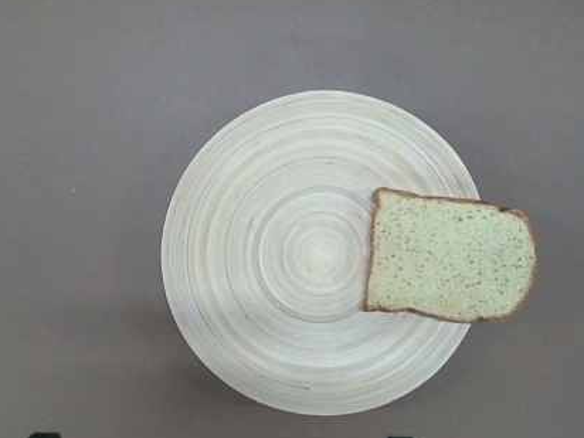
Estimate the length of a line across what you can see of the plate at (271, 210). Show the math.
Real span: about 29.7 cm
Opposite edges: (304, 413), (329, 91)
Span in pixels = sqrt((329 - 304)^2 + (413 - 91)^2) = 323 px
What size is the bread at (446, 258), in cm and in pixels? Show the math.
Real span: about 13.8 cm
Opposite edges: (371, 248), (534, 270)
Span in pixels = sqrt((534 - 371)^2 + (270 - 248)^2) = 164 px
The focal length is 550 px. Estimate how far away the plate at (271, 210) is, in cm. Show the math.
Distance = focal length * real span / span in pixels = 550 * 29.7 / 323 = 50.6 cm
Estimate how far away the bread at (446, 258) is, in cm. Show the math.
Distance = focal length * real span / span in pixels = 550 * 13.8 / 164 = 46.3 cm
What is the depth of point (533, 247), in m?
0.460
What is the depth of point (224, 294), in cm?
52.5
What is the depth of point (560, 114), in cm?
52.0
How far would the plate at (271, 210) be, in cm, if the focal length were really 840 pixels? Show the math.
Distance = focal length * real span / span in pixels = 840 * 29.7 / 323 = 77.2 cm
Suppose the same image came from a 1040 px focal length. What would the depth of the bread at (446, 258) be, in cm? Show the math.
Distance = focal length * real span / span in pixels = 1040 * 13.8 / 164 = 87.5 cm
